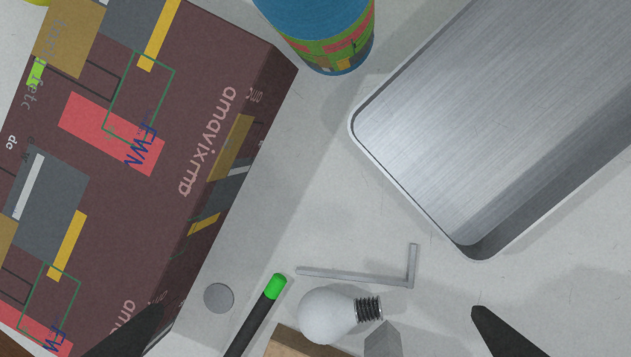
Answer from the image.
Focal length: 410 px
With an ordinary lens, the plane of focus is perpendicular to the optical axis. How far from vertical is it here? roughly 80 degrees
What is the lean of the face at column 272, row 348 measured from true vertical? roughly 89 degrees
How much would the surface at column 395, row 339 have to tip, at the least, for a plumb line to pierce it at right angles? roughly 90 degrees
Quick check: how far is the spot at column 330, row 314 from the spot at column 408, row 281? roughly 2.0 inches
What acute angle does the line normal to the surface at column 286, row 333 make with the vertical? roughly 90 degrees
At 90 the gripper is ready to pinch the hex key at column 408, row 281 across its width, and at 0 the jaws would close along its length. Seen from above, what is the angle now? roughly 4 degrees
